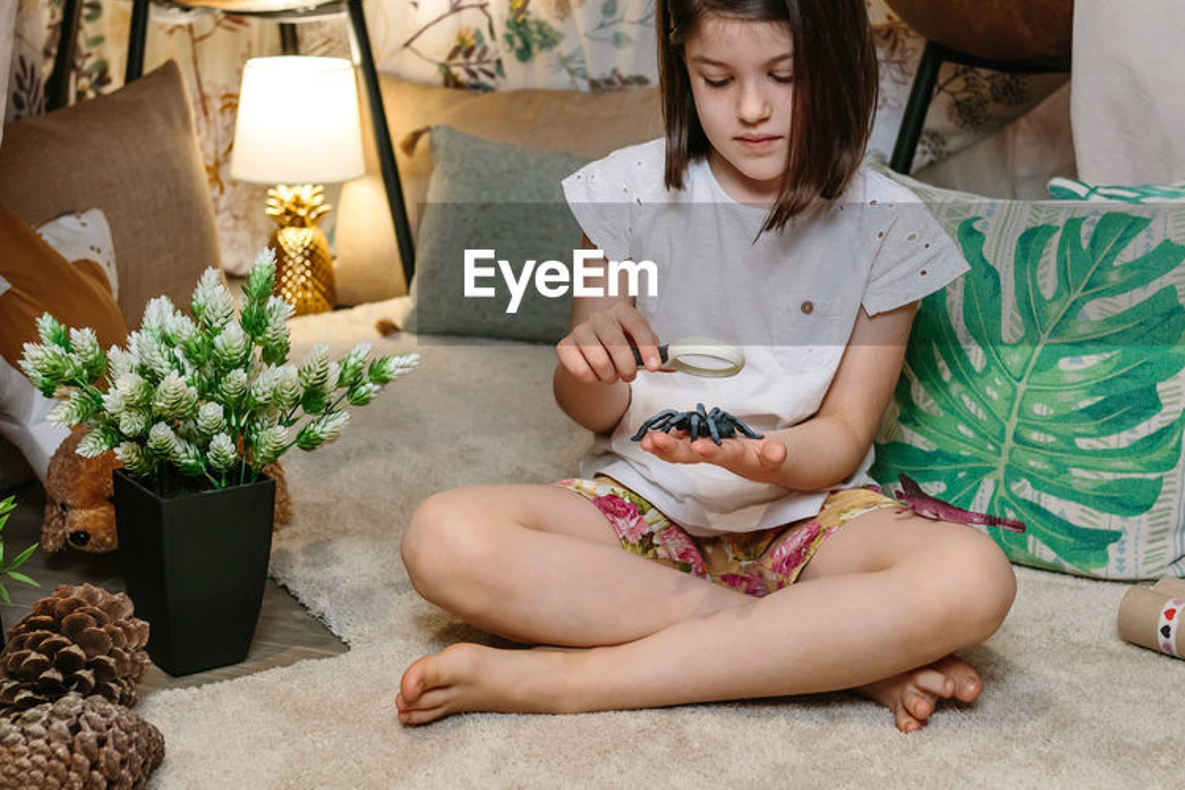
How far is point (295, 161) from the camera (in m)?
2.43
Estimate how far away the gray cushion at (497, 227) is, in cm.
232.4
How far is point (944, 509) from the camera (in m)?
1.43
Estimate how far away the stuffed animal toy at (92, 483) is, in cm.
156.1
